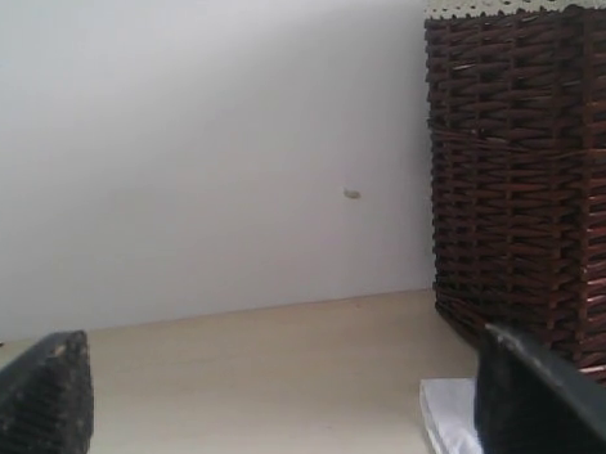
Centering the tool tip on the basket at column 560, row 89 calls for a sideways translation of 0.189m to the right.
